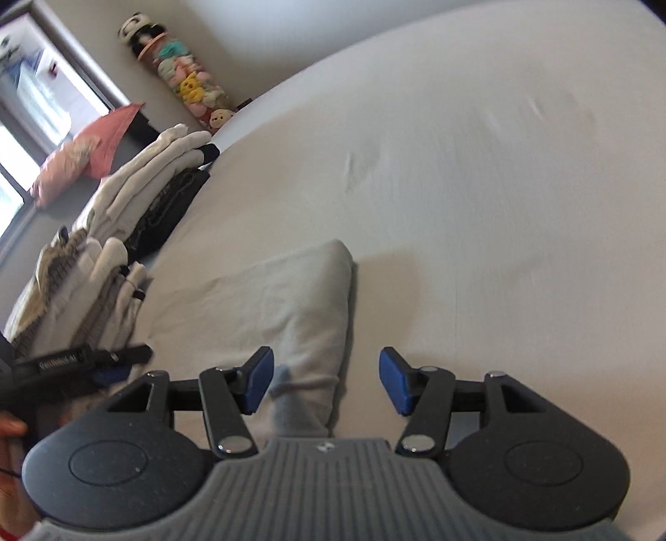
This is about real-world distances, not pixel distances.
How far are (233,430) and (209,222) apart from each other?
42.7 centimetres

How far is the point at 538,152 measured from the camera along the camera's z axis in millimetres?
185

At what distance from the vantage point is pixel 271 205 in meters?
0.351

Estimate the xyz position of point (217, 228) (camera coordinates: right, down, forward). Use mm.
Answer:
(-153, -73, 404)

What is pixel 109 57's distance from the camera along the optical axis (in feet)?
3.959

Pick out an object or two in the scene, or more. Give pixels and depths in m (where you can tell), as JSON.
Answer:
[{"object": "window", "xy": [33, 104]}, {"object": "pink pillow", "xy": [83, 154], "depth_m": 1.038}]

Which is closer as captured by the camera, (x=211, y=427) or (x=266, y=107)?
(x=211, y=427)

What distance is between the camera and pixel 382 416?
14.5 cm

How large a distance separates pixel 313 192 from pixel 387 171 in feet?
0.280

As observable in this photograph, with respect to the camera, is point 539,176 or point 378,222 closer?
point 539,176

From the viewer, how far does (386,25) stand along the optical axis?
124.6 cm

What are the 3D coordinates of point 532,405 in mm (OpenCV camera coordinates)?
(54, 33, 66)

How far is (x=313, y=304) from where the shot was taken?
0.542 feet

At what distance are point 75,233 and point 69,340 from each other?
0.159m

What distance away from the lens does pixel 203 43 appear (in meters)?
1.466

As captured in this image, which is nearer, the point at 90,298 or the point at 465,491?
the point at 465,491

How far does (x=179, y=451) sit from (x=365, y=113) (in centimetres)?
42.7

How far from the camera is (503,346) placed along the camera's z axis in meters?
0.133
